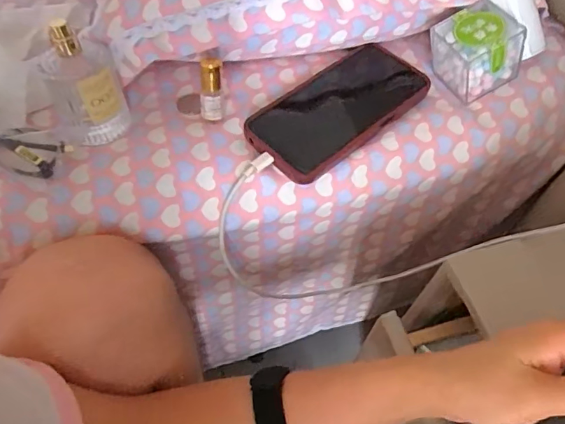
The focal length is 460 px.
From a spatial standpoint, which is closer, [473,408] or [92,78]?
[473,408]

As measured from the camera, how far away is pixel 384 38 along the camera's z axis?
17.12 inches

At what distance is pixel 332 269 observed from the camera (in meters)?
0.491

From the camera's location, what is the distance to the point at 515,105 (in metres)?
0.412

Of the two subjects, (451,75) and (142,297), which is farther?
(451,75)

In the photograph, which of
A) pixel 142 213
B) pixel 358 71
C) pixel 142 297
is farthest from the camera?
pixel 358 71

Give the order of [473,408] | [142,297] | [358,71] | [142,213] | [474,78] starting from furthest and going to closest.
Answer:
[358,71]
[474,78]
[142,213]
[142,297]
[473,408]

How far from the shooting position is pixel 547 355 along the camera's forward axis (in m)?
0.257

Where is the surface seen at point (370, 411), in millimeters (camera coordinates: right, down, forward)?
(55, 125, 289)

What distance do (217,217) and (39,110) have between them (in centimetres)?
18.1

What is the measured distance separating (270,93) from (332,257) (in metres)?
0.174

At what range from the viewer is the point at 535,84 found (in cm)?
41.5

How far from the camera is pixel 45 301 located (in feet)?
0.982

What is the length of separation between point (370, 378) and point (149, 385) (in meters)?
0.159

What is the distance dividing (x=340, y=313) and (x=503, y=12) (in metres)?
0.396

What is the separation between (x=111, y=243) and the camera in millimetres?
339

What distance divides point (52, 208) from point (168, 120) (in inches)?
4.52

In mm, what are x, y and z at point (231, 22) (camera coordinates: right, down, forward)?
(-41, -151, 368)

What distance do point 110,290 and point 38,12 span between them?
0.308 meters

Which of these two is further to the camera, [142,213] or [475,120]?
[475,120]

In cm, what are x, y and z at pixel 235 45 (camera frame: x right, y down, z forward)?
(-3.9, -13.8, 38.1)

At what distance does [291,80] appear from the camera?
16.74 inches

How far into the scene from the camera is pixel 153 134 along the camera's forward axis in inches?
14.87
